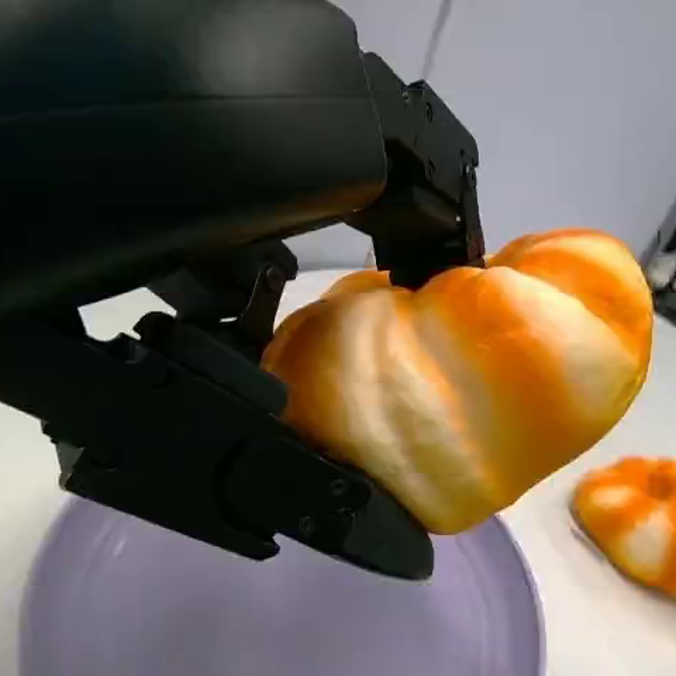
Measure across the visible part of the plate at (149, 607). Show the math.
Actual size ~ 19.0 cm
Edges: (27, 586), (535, 586)
Size in the image = 535 - 27 = 508 px
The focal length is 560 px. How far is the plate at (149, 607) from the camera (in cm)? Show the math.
Distance = focal length * actual size / size in the image = 560 * 19.0 / 508 = 20.9 cm
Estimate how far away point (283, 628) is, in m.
0.215
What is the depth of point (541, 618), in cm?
22.0
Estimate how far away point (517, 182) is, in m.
0.557
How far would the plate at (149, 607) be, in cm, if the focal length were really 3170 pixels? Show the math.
Distance = focal length * actual size / size in the image = 3170 * 19.0 / 508 = 118.6 cm
